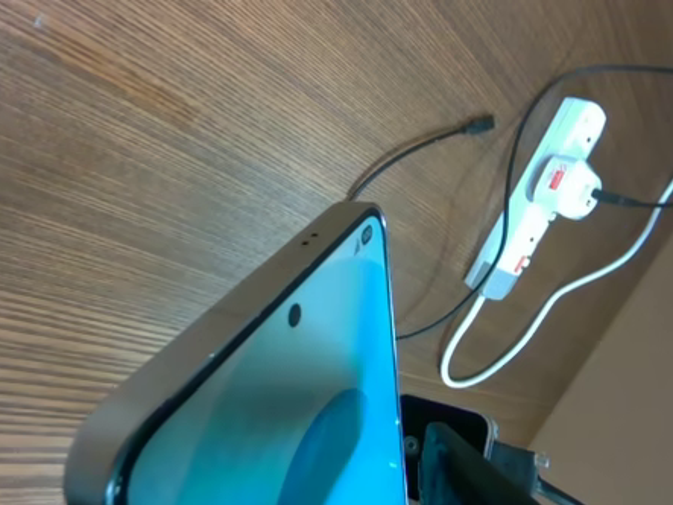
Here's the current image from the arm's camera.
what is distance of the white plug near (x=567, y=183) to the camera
0.429 metres
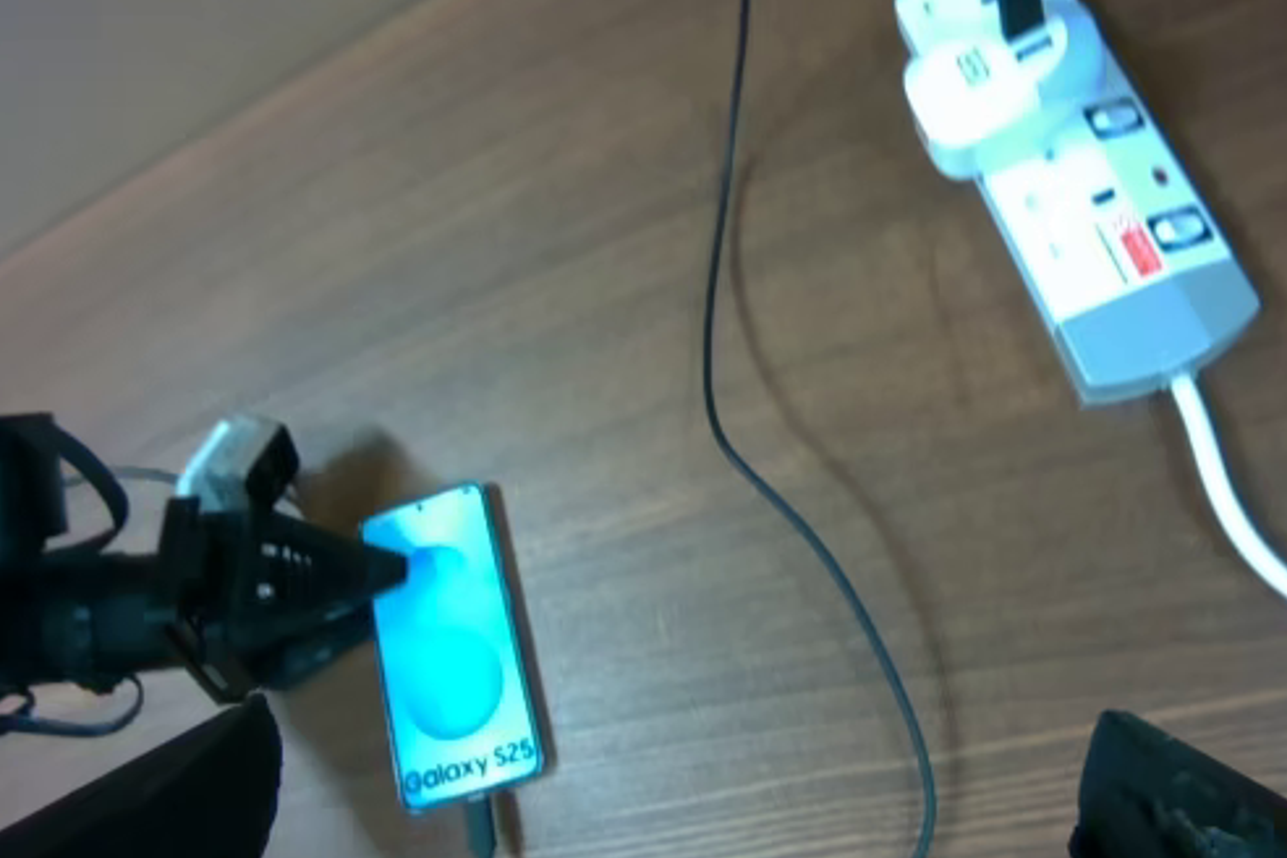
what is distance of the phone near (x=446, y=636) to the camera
0.409 metres
